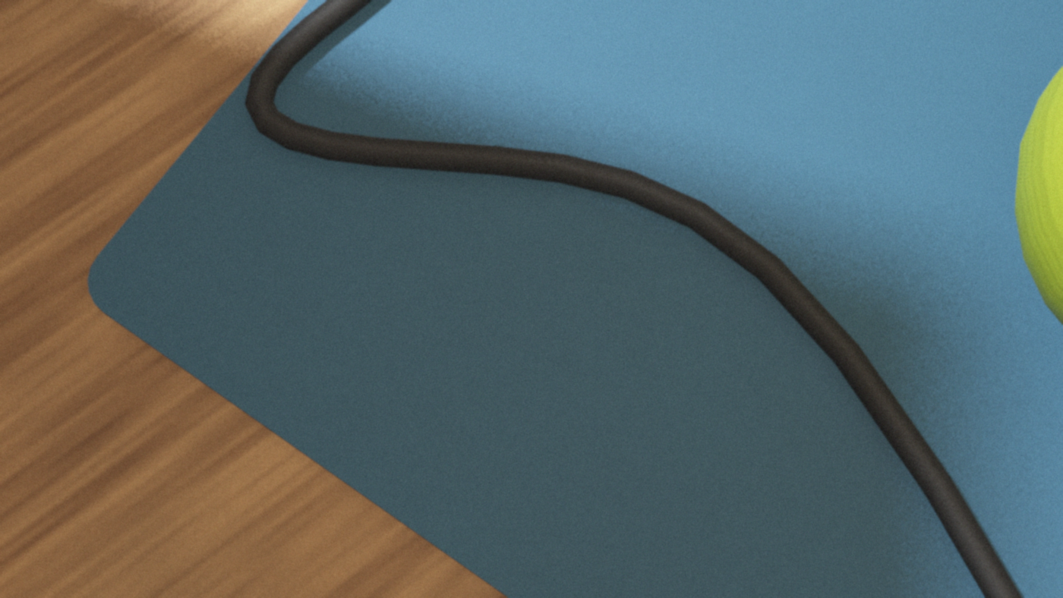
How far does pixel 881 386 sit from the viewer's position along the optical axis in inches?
13.66

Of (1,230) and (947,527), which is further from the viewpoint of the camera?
(1,230)

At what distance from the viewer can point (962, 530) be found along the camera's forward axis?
1.110 feet

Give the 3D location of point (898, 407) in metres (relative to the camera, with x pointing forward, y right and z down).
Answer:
(0.346, 0.073, 0.022)

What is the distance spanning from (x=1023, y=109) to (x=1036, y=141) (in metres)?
0.052

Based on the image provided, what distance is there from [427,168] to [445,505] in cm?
7.1

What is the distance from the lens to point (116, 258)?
36.0cm

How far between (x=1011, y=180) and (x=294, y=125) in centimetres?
15.1

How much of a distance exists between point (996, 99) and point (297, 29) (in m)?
0.150

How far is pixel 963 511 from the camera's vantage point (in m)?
0.339

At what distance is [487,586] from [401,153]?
0.299 ft

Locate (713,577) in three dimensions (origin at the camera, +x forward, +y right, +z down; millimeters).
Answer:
(341, 36, 55)

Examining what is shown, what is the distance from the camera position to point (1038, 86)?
0.374 m

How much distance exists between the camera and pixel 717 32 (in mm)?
377

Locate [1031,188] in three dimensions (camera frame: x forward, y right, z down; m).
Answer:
(0.322, 0.093, -0.020)

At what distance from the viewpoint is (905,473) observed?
1.141 feet

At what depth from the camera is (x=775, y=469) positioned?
34.8 cm

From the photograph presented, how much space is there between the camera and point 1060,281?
319 millimetres

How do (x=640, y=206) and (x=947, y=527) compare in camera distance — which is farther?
(x=640, y=206)

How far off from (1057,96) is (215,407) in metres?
0.174
